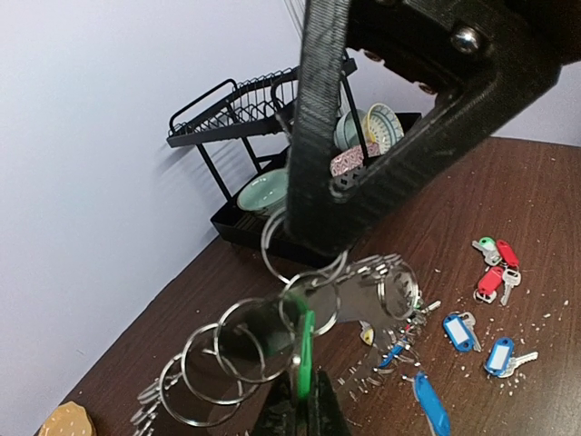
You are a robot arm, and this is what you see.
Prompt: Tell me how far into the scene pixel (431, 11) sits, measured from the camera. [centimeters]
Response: 5.0 cm.

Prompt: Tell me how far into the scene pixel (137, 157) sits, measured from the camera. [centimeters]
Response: 50.1 cm.

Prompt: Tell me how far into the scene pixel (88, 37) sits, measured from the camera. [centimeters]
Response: 37.8 cm.

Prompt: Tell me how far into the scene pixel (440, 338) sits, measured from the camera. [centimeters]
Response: 30.6 cm.

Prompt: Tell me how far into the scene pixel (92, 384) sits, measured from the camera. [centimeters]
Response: 43.4 cm.

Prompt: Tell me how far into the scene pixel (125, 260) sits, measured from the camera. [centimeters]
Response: 51.5 cm.

